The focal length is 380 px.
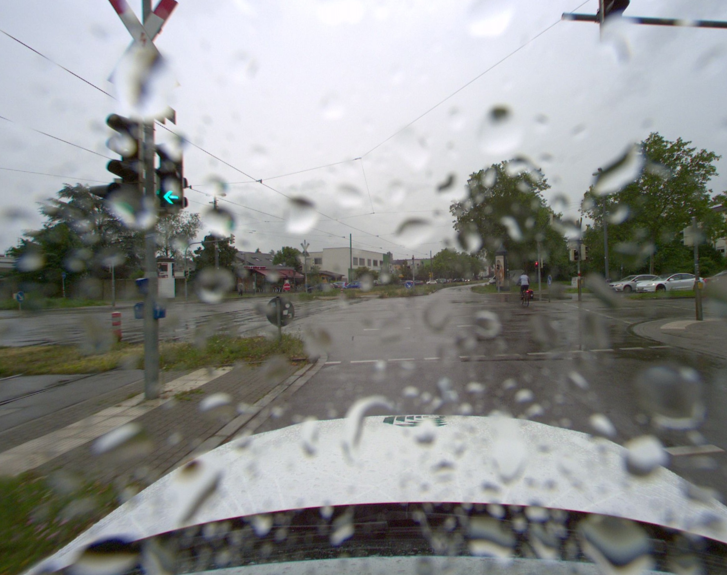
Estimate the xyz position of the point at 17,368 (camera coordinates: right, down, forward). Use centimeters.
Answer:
(-614, 141, 776)

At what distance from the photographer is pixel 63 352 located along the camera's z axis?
31.8 feet

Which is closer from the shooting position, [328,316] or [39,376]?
[39,376]

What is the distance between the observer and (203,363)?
724 centimetres

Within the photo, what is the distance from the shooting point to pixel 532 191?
46.2 m

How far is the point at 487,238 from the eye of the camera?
144 ft

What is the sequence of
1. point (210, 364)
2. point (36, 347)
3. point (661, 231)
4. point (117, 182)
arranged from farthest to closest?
point (661, 231) → point (36, 347) → point (210, 364) → point (117, 182)

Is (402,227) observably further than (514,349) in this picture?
Yes

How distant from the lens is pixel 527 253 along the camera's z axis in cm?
4914

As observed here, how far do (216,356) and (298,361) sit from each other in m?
1.72

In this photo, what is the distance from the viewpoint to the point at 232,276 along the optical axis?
2284 inches

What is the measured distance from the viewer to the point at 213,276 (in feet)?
157

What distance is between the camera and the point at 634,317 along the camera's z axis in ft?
39.7

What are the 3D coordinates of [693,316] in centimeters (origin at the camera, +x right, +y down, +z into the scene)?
(1120, 99, 1164)

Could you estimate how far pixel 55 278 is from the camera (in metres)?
42.8

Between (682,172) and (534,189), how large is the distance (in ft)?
61.7

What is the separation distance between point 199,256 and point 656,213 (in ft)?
167

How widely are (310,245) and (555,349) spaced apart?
29937 millimetres

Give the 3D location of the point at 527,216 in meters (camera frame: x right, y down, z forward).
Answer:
(19.11, -8.12, 41.64)

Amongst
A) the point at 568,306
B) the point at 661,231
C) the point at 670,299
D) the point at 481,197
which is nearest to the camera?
the point at 568,306

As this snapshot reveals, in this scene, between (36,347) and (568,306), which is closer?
(36,347)

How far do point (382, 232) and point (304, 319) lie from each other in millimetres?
17887

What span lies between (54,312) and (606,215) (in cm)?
4946
